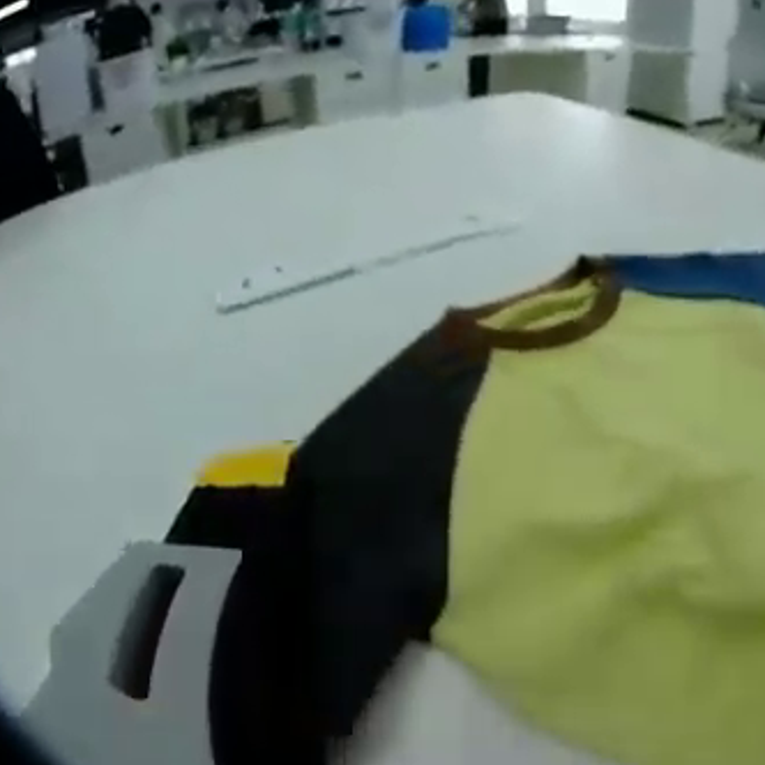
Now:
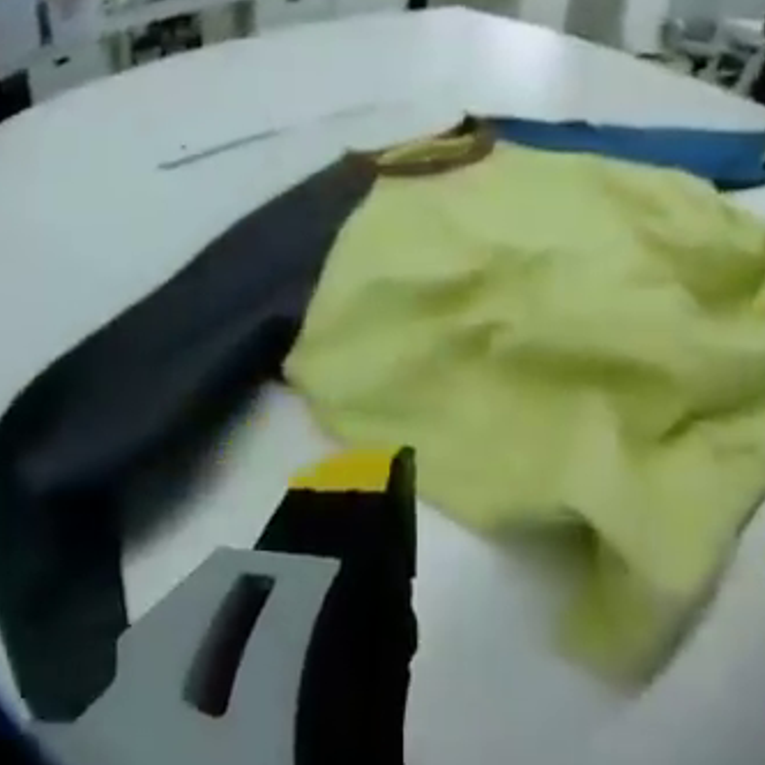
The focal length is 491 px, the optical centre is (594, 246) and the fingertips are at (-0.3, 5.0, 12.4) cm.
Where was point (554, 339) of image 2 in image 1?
[746, 592]
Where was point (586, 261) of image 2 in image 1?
[752, 465]
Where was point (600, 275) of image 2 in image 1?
out of view
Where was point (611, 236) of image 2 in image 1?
out of view
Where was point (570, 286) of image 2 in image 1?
[742, 504]
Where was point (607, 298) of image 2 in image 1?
out of view
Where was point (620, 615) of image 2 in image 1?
out of view
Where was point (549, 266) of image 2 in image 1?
[713, 475]
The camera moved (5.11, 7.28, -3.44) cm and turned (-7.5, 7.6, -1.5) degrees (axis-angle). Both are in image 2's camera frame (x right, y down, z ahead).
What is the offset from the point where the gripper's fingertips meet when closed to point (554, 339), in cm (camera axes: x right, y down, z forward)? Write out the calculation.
In image 1: (746, 592)
Lens distortion: too large to triangulate
Estimated depth ≈ 20.6 cm
Right of the camera = (x − centre x) × depth / focal length = (554 − 594) × 20.6 / 491 = -1.7 cm
Down from the camera = (y − centre y) × depth / focal length = (339 − 246) × 20.6 / 491 = 3.9 cm
From the fingertips = (right, down, depth) − fingertips = (-1.7, 3.9, 20.6) − (-0.3, 5.0, 12.4) = (-1.4, -1.1, 8.2) cm
If I closed now, would that point be between the fingertips? no
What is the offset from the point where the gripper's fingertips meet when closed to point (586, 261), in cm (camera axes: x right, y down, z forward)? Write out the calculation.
In image 1: (752, 465)
Lens distortion: too large to triangulate
Estimated depth ≈ 25.4 cm
Right of the camera = (x − centre x) × depth / focal length = (586 − 594) × 25.4 / 491 = -0.4 cm
Down from the camera = (y − centre y) × depth / focal length = (261 − 246) × 25.4 / 491 = 0.8 cm
From the fingertips = (right, down, depth) − fingertips = (-0.4, 0.8, 25.4) − (-0.3, 5.0, 12.4) = (-0.1, -4.2, 13.0) cm
If I closed now, would that point be between the fingertips? no
